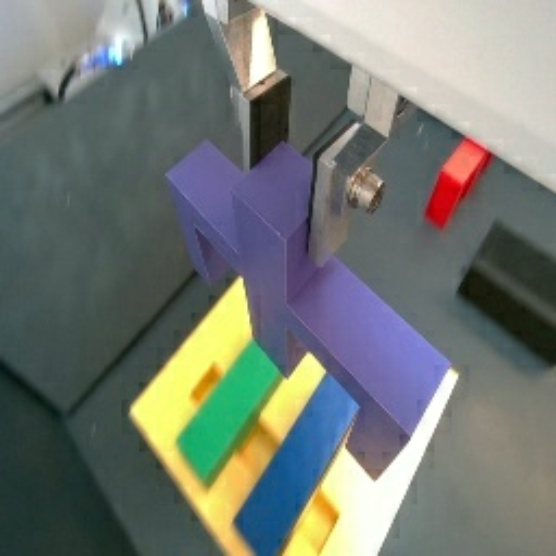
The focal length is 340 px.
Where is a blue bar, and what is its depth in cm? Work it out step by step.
Position in the image: (300, 459)
Opposite edges: (276, 455), (317, 478)
Span in pixels = √((317 - 276)² + (478 - 455)²) = 47 px
Physical span ≈ 3.6 cm
Depth = focal length × physical span / span in pixels = 340 × 3.6 / 47 = 26.0 cm
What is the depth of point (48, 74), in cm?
66.6
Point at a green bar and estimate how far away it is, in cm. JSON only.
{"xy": [229, 411], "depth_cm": 29.7}
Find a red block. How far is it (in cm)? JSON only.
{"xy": [457, 181], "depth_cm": 42.8}
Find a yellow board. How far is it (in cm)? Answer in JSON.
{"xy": [174, 381], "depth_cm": 33.8}
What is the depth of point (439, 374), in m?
0.140
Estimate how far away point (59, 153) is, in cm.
36.2
